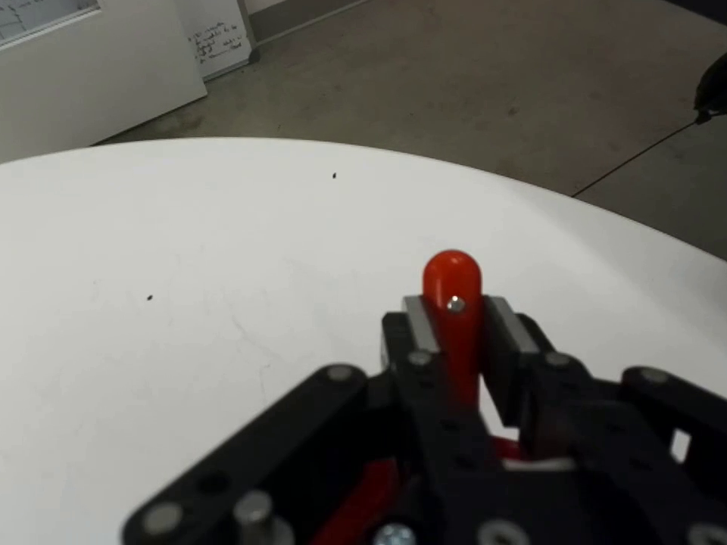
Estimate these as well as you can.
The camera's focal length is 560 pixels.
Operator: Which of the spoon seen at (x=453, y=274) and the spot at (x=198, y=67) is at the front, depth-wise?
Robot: spoon seen at (x=453, y=274)
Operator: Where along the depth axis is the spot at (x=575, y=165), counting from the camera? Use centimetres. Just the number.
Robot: 133.9
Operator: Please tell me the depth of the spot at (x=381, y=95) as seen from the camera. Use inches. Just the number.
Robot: 61.6
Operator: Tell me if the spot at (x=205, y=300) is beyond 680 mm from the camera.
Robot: No.
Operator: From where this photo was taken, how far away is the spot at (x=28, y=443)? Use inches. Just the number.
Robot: 9.6
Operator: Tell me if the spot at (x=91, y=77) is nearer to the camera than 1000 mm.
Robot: No.
